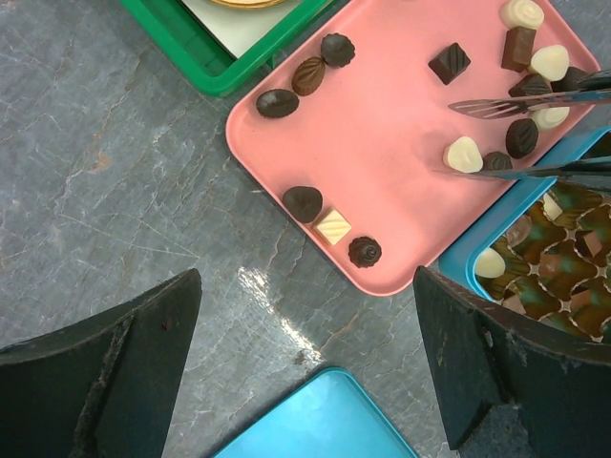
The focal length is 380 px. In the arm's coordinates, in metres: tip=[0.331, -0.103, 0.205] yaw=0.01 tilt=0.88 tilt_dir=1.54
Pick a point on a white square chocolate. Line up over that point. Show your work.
White square chocolate: pixel (331, 228)
Where the gripper would land: (300, 250)
Gap right in the image ~ 0.027 m
Gap up in the image ~ 0.020 m
Image right, in the arm's axes = (cos(yaw), sin(yaw)) = (cos(0.01), sin(0.01)) = (1.000, 0.010)
Image up, in the arm's axes = (-sin(yaw), cos(yaw)) = (-0.010, 1.000)
Move = gap right * image right + gap up * image up = 0.027 * (1.000, 0.010) + 0.020 * (-0.010, 1.000) = (0.027, 0.020) m
Goal = tip + move = (0.331, -0.103) + (0.027, 0.020) = (0.358, -0.083) m
Distance to move = sqrt(0.027**2 + 0.020**2) = 0.034 m
Lined up to begin with (within 0.02 m)? 0.034 >= 0.02, so no
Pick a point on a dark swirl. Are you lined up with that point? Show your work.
Dark swirl: pixel (364, 252)
Where the gripper would land: (300, 250)
Gap right in the image ~ 0.056 m
Gap up in the image ~ -0.002 m
Image right, in the arm's axes = (cos(yaw), sin(yaw)) = (cos(0.01), sin(0.01)) = (1.000, 0.010)
Image up, in the arm's axes = (-sin(yaw), cos(yaw)) = (-0.010, 1.000)
Move = gap right * image right + gap up * image up = 0.056 * (1.000, 0.010) + (-0.002) * (-0.010, 1.000) = (0.056, -0.001) m
Goal = tip + move = (0.331, -0.103) + (0.056, -0.001) = (0.387, -0.104) m
Distance to move = sqrt(0.056**2 + (-0.001)**2) = 0.056 m
Lined up (within 0.02 m)? 0.056 >= 0.02, so no
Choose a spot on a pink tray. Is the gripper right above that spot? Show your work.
Pink tray: pixel (364, 140)
Where the gripper would land: (300, 250)
Gap right in the image ~ 0.059 m
Gap up in the image ~ 0.100 m
Image right, in the arm's axes = (cos(yaw), sin(yaw)) = (cos(0.01), sin(0.01)) = (1.000, 0.010)
Image up, in the arm's axes = (-sin(yaw), cos(yaw)) = (-0.010, 1.000)
Move = gap right * image right + gap up * image up = 0.059 * (1.000, 0.010) + 0.100 * (-0.010, 1.000) = (0.058, 0.101) m
Goal = tip + move = (0.331, -0.103) + (0.058, 0.101) = (0.389, -0.002) m
Distance to move = sqrt(0.058**2 + 0.101**2) = 0.116 m
Lined up (within 0.02 m)? 0.116 >= 0.02, so no
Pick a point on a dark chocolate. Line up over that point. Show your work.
Dark chocolate: pixel (452, 61)
Where the gripper would land: (300, 250)
Gap right in the image ~ 0.138 m
Gap up in the image ~ 0.169 m
Image right, in the arm's axes = (cos(yaw), sin(yaw)) = (cos(0.01), sin(0.01)) = (1.000, 0.010)
Image up, in the arm's axes = (-sin(yaw), cos(yaw)) = (-0.010, 1.000)
Move = gap right * image right + gap up * image up = 0.138 * (1.000, 0.010) + 0.169 * (-0.010, 1.000) = (0.136, 0.170) m
Goal = tip + move = (0.331, -0.103) + (0.136, 0.170) = (0.467, 0.067) m
Distance to move = sqrt(0.136**2 + 0.170**2) = 0.218 m
Lined up to begin with (within 0.02 m)? 0.218 >= 0.02, so no
